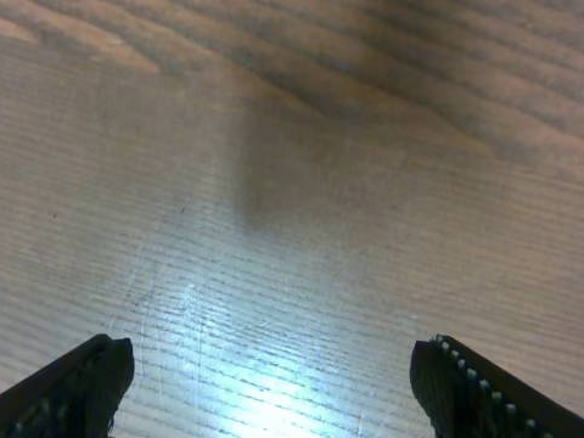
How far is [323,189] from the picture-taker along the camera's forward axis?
0.189 metres

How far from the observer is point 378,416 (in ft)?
0.654

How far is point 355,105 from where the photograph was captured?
18.5 centimetres

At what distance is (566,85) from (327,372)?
17.5cm

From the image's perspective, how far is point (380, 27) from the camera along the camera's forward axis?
0.182 metres

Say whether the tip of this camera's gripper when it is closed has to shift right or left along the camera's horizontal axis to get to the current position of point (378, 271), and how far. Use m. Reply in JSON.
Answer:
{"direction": "right", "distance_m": 0.047}

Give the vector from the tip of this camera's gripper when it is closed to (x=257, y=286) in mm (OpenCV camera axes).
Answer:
(-12, -1, 98)

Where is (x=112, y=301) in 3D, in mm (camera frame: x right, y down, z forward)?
(-90, 41, 193)

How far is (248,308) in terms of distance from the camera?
194 mm

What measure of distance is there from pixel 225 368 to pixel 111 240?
85 millimetres

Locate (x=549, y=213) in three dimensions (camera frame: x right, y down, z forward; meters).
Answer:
(0.121, -0.003, 0.191)

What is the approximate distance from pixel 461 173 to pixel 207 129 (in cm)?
12.1

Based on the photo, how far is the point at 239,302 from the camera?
193mm

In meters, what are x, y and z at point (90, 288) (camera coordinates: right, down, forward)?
(-0.101, 0.035, 0.192)

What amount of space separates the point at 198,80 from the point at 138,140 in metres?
0.041

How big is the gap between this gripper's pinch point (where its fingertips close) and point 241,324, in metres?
0.103

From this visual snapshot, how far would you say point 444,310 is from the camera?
0.195m

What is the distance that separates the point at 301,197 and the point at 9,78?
0.498 feet

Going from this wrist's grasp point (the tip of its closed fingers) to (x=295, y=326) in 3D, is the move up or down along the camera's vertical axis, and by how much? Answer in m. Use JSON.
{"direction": "down", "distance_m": 0.019}

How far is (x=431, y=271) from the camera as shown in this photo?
19.3cm

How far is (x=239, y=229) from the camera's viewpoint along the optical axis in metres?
0.190

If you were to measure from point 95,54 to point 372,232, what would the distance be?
0.514 feet
